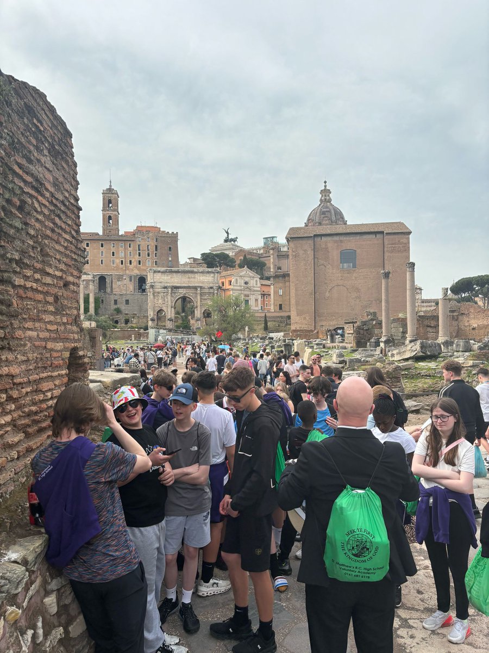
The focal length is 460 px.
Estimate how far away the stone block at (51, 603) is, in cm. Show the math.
Edges: (51, 593), (52, 615)
Real span ≈ 12.4 cm
Span in pixels = sqrt((52 - 51)^2 + (615 - 593)^2) = 22 px
Depth = focal length * real span / span in pixels = 460 * 12.4 / 22 = 259.3 cm
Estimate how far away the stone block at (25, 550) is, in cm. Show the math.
Edges: (7, 552), (45, 552)
Real span ≈ 20.6 cm
Span in pixels = 45 - 7 = 38 px
Depth = focal length * real span / span in pixels = 460 * 20.6 / 38 = 249.4 cm
